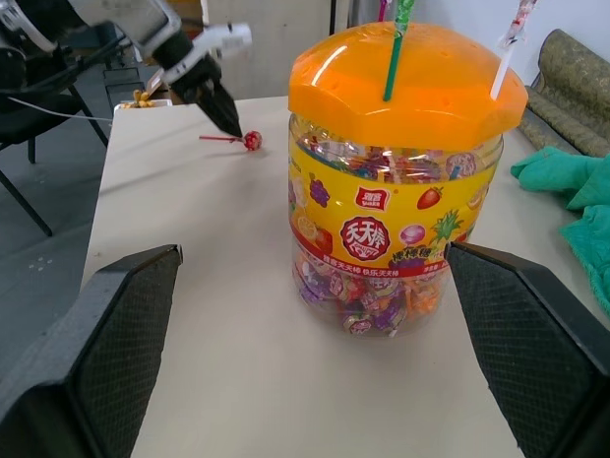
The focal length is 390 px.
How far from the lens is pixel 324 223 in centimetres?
25.4

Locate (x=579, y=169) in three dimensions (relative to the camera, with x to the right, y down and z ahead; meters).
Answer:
(0.282, -0.061, 0.399)

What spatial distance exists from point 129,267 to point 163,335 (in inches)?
0.84

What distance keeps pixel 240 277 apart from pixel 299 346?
3.49 inches

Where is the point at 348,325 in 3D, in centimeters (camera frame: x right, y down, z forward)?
(3.5, 7.8, 31.3)

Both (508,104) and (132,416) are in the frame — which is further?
(508,104)

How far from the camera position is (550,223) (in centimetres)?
43.2

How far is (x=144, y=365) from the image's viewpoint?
0.075 metres

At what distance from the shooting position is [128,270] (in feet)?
0.246

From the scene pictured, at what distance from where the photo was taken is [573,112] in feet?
2.157

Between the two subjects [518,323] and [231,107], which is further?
[231,107]

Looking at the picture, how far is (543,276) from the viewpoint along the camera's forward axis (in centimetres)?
7.3

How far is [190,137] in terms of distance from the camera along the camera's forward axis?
0.553 metres

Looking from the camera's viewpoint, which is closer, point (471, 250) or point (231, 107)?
point (471, 250)

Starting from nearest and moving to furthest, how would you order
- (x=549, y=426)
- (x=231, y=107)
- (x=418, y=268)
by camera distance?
(x=549, y=426)
(x=418, y=268)
(x=231, y=107)

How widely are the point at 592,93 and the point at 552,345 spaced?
28.33 inches

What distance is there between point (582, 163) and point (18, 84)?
0.544 meters

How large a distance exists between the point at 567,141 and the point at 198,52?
0.567m

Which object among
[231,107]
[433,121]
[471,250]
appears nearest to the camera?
[471,250]

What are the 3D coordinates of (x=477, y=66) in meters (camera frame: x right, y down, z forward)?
(0.095, -0.090, 0.213)

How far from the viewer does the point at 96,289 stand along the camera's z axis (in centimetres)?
6.9

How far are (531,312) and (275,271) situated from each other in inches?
12.33

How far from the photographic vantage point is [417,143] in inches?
8.08
